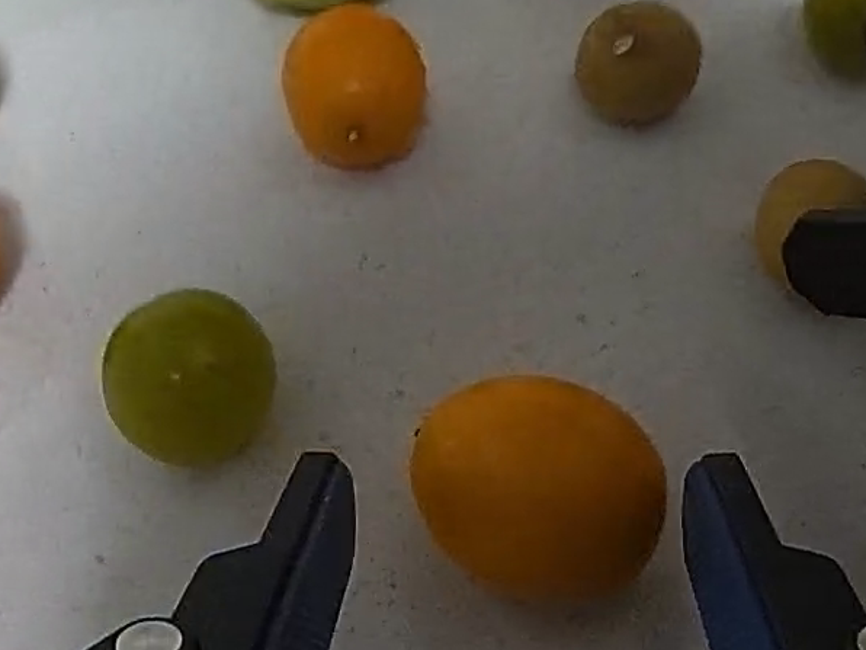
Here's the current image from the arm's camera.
> So the gripper opens to 4.7 centimetres. Is the brown round fruit at column 637, row 57 narrow enough for it? Answer yes or no.
yes
> Must the brown round fruit at column 637, row 57 go left or right to be in the horizontal centre of the picture?
left
